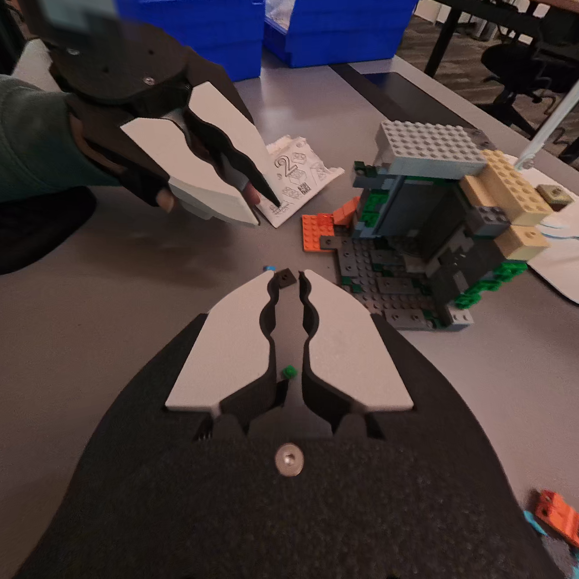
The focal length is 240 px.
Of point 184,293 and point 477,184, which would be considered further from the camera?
point 184,293

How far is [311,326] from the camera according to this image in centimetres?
9.9

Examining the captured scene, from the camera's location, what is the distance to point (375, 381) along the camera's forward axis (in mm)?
69

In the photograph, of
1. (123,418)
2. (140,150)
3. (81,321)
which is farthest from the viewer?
(81,321)

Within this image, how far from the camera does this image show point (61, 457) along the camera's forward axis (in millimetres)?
142

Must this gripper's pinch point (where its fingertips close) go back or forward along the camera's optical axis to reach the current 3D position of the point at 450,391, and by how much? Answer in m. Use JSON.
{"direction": "back", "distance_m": 0.077}

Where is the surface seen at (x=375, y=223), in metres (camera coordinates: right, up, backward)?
(0.081, 0.062, -0.228)

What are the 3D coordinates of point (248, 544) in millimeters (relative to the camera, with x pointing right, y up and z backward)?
(-7, -41, -39)

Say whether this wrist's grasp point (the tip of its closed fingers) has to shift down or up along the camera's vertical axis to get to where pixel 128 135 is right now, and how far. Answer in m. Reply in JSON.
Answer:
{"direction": "up", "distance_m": 0.080}

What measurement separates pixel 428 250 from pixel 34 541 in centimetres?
32.1

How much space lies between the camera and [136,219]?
0.245 metres

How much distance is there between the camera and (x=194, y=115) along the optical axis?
153 millimetres

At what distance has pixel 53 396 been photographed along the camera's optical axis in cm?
15.8

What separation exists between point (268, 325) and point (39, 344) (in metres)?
0.187

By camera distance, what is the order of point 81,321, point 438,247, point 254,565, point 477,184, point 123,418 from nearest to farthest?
point 254,565 → point 123,418 → point 477,184 → point 81,321 → point 438,247

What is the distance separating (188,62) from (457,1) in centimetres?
218.8

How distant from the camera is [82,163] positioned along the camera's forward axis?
7.46 inches

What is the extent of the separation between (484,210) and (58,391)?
0.295 m

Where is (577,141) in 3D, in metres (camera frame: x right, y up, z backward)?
(1.506, 0.773, -1.272)

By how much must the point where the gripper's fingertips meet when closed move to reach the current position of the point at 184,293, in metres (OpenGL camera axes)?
(-0.088, -0.012, -0.061)

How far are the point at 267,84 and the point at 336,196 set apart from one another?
1.050 ft

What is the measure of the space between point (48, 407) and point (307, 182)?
0.280 meters

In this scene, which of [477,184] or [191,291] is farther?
[191,291]

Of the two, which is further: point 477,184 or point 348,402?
point 477,184

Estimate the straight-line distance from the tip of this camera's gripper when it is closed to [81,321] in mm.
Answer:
168

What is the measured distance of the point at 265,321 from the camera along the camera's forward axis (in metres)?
0.097

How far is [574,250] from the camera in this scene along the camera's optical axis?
25.8cm
